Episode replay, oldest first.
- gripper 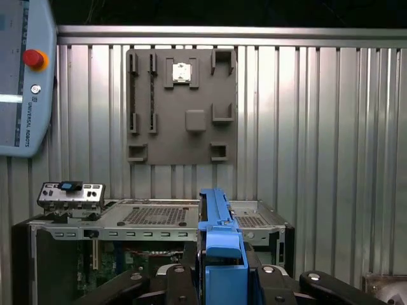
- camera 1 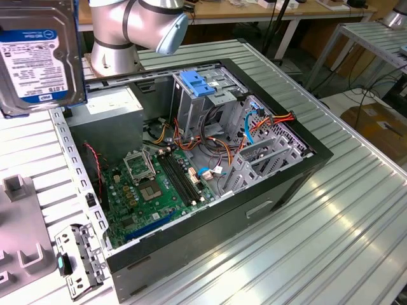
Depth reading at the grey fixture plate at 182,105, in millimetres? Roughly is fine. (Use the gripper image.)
That's 473 millimeters.

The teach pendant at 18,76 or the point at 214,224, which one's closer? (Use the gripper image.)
Looks like the point at 214,224.

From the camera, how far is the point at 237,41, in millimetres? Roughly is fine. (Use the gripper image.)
It's roughly 480 millimeters from the lens.

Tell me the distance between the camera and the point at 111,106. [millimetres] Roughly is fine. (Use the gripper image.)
Looks like 481 millimeters.

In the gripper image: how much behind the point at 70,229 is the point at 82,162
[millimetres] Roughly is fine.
Estimated 172 millimeters.

